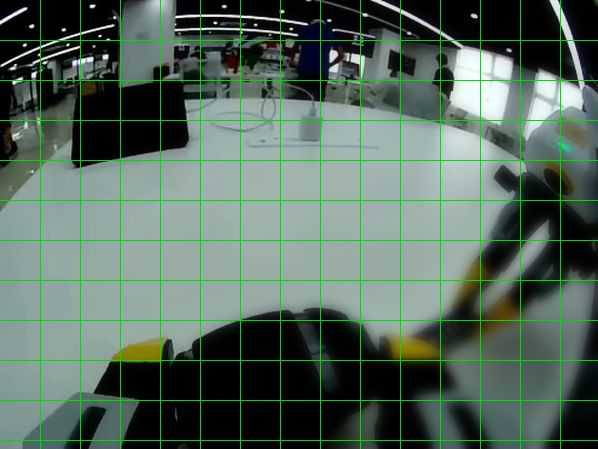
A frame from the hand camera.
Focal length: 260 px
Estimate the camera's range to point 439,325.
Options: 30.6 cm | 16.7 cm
16.7 cm
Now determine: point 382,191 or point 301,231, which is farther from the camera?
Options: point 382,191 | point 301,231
point 382,191
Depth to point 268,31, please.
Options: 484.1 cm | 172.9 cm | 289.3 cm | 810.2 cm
484.1 cm
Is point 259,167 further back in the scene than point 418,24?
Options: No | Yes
No
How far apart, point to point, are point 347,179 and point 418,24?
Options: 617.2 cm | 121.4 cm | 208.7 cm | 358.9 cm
617.2 cm
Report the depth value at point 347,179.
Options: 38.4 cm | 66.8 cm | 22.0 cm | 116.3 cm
38.4 cm
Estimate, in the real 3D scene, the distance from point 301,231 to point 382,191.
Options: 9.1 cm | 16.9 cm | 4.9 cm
16.9 cm
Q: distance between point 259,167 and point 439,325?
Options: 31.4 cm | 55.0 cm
31.4 cm
